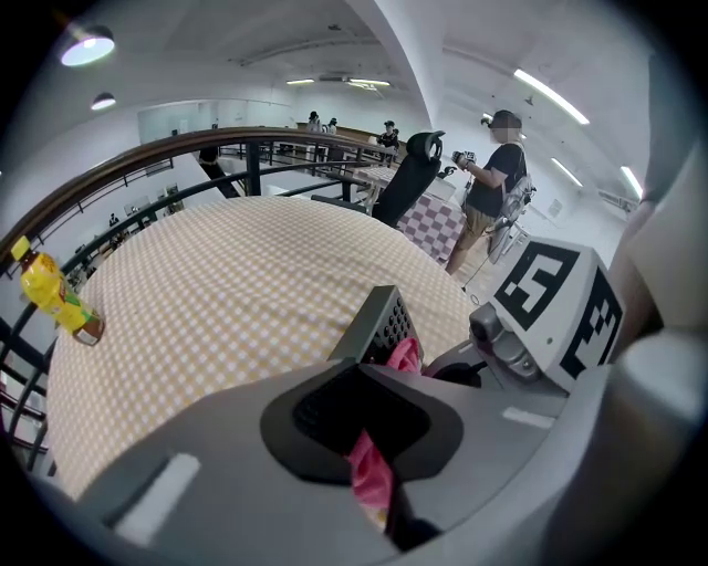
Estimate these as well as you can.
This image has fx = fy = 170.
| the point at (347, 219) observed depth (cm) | 53.2 |
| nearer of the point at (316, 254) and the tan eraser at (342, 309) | No tan eraser in view |
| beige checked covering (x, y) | (220, 276) |
